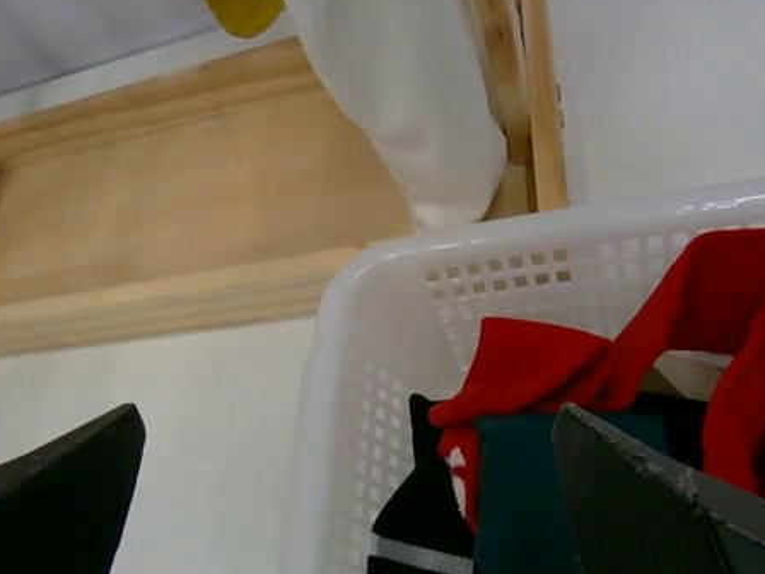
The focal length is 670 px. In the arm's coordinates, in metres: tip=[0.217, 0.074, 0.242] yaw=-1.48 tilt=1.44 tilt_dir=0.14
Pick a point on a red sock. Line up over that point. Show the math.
Red sock: at (735, 294)
Where the gripper would land: (477, 553)
Error right in the image ≈ 0.121 m
Error up in the image ≈ 0.102 m
Image right, in the arm's axes = (cos(yaw), sin(yaw)) = (cos(-1.48), sin(-1.48)) = (0.091, -0.996)
Image up, in the arm's axes = (-sin(yaw), cos(yaw)) = (0.996, 0.091)
Move = error right · image right + error up · image up = 0.121 · (0.091, -0.996) + 0.102 · (0.996, 0.091) = (0.113, -0.111) m
Goal = tip + move = (0.217, 0.074) + (0.113, -0.111) = (0.330, -0.037) m
Length of the move = √(0.113² + (-0.111)²) = 0.158 m
Already lined up (within 0.02 m)? 0.158 ≥ 0.02, so no
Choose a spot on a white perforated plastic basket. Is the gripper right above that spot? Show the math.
White perforated plastic basket: at (398, 323)
Where the gripper would land: (477, 553)
Error right in the image ≈ -0.034 m
Error up in the image ≈ 0.125 m
Image right, in the arm's axes = (cos(yaw), sin(yaw)) = (cos(-1.48), sin(-1.48)) = (0.091, -0.996)
Image up, in the arm's axes = (-sin(yaw), cos(yaw)) = (0.996, 0.091)
Move = error right · image right + error up · image up = -0.034 · (0.091, -0.996) + 0.125 · (0.996, 0.091) = (0.121, 0.045) m
Goal = tip + move = (0.217, 0.074) + (0.121, 0.045) = (0.338, 0.119) m
Length of the move = √(0.121² + 0.045²) = 0.129 m
Lined up (within 0.02 m)? 0.129 ≥ 0.02, so no
